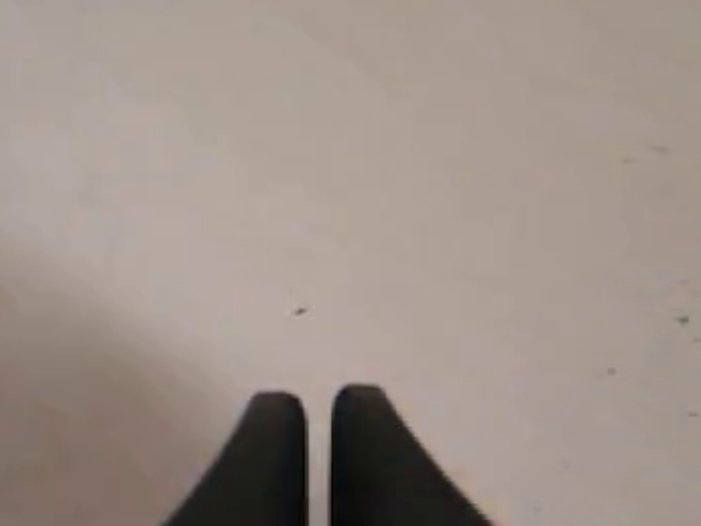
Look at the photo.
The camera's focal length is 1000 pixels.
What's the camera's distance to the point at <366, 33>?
About 24.8 cm
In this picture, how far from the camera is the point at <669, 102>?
About 27.0 cm
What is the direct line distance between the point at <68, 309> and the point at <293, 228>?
About 5.6 cm
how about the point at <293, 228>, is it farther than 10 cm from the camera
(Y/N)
Y
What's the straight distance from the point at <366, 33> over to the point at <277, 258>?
About 6.1 cm
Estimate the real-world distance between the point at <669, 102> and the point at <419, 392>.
About 10.2 cm
